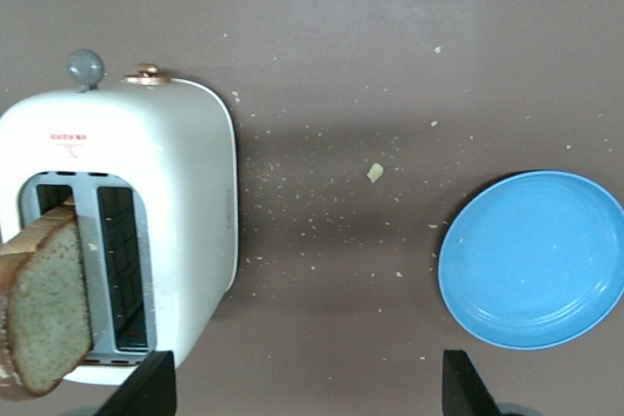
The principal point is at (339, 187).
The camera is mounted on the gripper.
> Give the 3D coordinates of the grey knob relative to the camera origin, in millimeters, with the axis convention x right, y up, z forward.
(-168, 82, 300)
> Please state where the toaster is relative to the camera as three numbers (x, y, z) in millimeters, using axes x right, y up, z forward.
(-130, 26, 297)
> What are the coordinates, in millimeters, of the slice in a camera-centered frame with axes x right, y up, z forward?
(-187, -71, 271)
